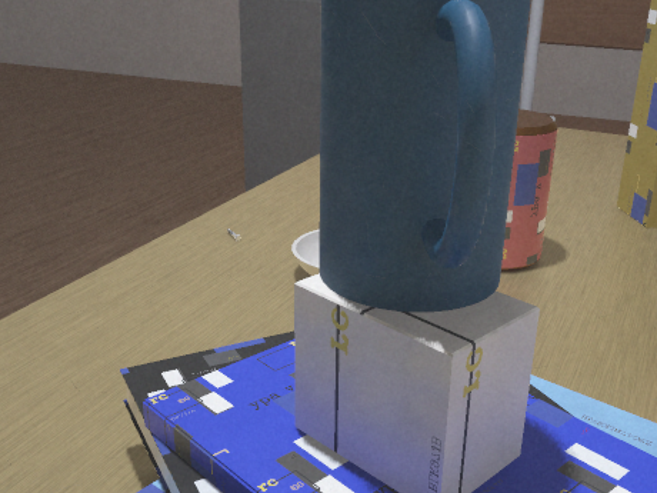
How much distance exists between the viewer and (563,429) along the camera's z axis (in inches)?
12.03

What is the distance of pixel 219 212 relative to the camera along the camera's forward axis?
2.305 feet

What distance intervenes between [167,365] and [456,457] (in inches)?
6.66

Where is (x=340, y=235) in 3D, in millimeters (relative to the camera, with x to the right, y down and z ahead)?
(4, -4, 264)

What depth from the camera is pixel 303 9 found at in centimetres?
181.4

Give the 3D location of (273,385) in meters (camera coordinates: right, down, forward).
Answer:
(-0.023, 0.059, 0.335)

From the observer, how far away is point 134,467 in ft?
1.217

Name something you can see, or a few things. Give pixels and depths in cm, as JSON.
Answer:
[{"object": "mug", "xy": [416, 113], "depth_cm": 23.6}, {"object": "box", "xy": [414, 389], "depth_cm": 25.0}]

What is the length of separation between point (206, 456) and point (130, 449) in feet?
0.349

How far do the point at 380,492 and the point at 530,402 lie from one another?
0.286 feet

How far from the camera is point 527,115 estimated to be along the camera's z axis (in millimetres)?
585

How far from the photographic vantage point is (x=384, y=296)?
10.26 inches

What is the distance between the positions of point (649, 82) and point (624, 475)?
48.1 centimetres

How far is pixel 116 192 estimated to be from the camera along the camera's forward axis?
8.852 ft

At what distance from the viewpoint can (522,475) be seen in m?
0.279
